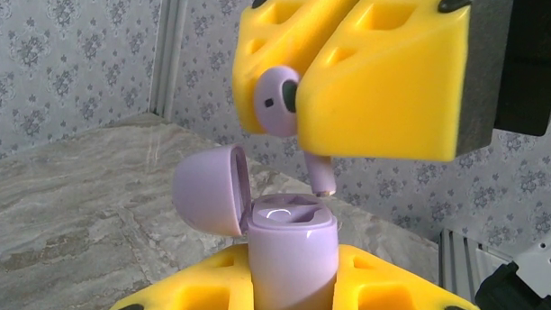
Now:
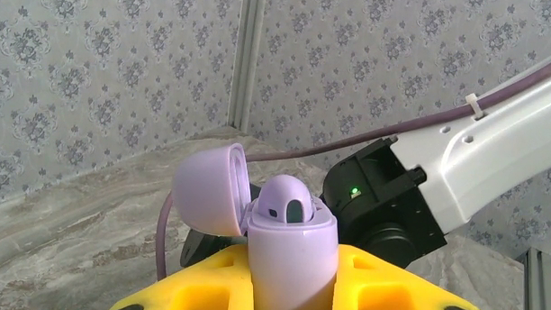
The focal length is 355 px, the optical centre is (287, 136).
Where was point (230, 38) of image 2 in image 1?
[151, 16]
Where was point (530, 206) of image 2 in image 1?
[444, 190]
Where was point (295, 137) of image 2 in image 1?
[223, 125]
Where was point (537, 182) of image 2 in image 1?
[451, 168]
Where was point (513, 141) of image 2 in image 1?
hidden
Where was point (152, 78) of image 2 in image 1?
[56, 57]
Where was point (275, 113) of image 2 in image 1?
[202, 99]
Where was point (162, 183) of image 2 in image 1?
[70, 177]
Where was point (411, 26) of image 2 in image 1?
hidden
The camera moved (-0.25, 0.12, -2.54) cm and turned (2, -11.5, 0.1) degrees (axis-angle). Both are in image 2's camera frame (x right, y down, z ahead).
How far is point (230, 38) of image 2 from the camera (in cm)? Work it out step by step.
Same point in image 1: (151, 16)
Lens distortion: small
Without the rotation = (151, 16) rotated by (-2, 11.5, -0.1) degrees = (229, 36)
Disparity in y = 36 − 38 = -2 px, too small to triangulate
Depth ≈ 86.3 cm
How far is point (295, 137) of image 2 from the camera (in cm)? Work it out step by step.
Same point in image 1: (223, 125)
Lens distortion: small
Without the rotation = (223, 125) rotated by (-2, 11.5, -0.1) degrees = (295, 138)
Disparity in y = 138 − 137 = 1 px, too small to triangulate
Depth ≈ 91.0 cm
